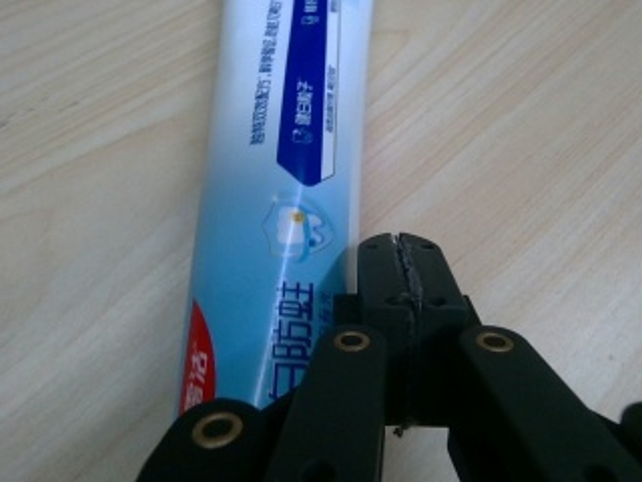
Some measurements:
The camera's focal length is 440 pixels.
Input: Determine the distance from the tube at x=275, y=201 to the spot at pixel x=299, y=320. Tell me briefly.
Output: Looks like 3.0 cm.
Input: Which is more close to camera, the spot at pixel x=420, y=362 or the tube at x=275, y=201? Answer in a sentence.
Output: The spot at pixel x=420, y=362 is the nearer one.
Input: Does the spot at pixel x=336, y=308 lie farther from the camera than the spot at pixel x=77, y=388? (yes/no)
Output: no
